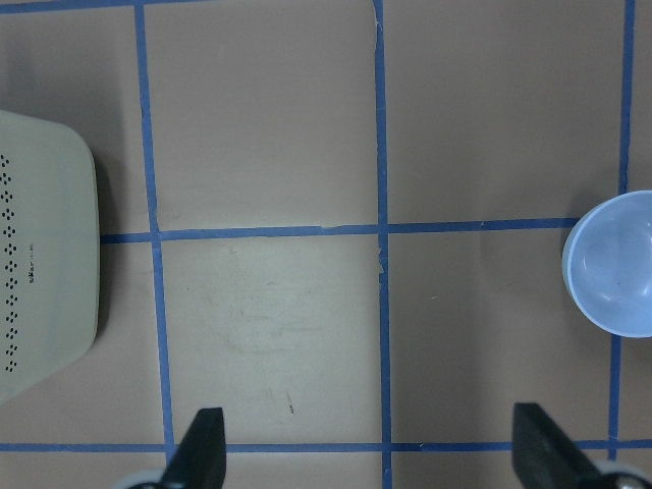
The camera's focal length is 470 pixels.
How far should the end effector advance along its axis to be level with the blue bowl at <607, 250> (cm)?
32 cm.
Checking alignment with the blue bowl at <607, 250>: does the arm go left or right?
Right.
